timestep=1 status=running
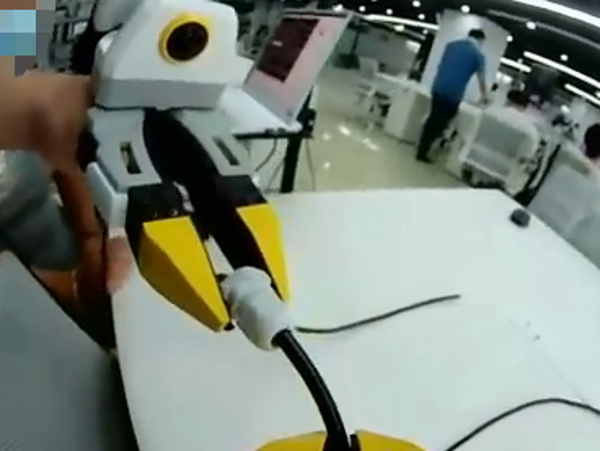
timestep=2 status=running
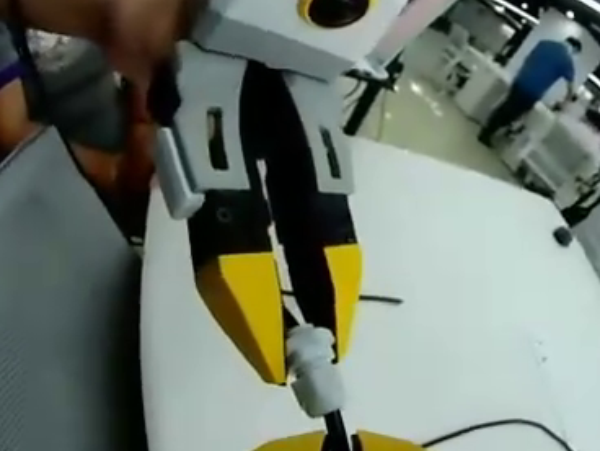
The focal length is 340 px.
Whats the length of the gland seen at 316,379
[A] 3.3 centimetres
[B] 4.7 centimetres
A
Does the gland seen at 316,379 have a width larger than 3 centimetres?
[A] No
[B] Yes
A
